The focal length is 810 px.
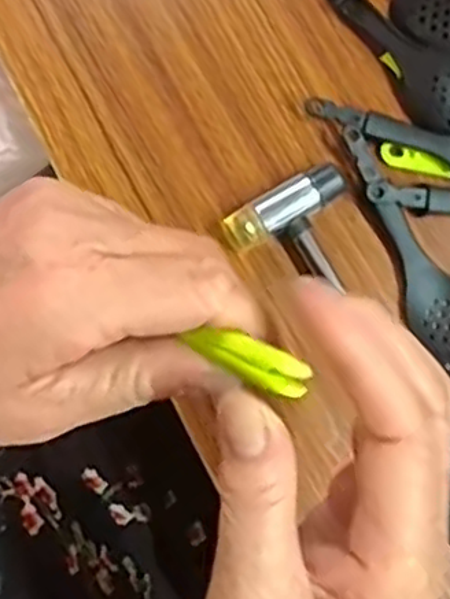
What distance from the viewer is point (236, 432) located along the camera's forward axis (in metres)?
0.24

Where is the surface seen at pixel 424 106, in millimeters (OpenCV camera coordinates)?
(98, -95, 384)

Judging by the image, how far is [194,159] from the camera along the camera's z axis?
0.39 meters

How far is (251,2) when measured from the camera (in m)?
0.40

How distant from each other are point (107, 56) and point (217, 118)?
64 millimetres

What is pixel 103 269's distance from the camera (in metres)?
0.24

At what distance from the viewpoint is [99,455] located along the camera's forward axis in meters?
0.48

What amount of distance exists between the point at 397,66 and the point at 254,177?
0.303ft

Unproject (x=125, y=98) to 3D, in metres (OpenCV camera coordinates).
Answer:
(-0.049, -0.100, 0.391)

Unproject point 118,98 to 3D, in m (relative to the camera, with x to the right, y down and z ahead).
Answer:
(-0.053, -0.100, 0.391)

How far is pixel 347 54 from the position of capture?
39.6 cm

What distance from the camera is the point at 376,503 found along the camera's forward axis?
23.5 centimetres

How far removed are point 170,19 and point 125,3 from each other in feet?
0.08

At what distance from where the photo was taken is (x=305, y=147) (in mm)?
389

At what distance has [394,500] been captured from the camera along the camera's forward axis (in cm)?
23.4

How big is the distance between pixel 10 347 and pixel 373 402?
0.10m

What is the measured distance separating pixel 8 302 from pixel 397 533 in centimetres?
12.7

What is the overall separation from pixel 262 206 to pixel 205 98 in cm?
6.7
